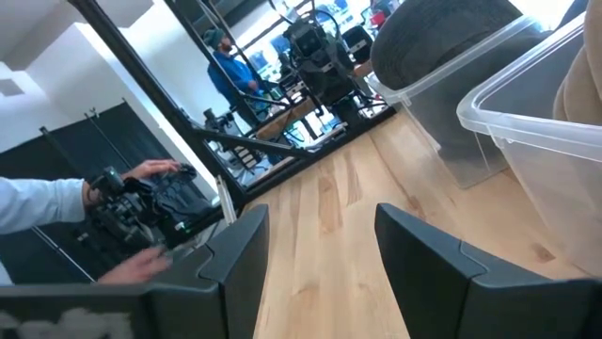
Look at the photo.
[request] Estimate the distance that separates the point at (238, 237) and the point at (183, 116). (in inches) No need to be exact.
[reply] I'd say 30 in.
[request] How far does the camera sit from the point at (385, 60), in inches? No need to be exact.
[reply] Roughly 15 in.
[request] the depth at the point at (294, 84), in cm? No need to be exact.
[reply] I'd estimate 58 cm.
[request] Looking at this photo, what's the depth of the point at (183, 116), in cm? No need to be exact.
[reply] 77 cm from the camera.
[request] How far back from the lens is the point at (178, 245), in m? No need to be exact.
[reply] It's about 0.93 m away.
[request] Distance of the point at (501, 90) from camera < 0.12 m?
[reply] No
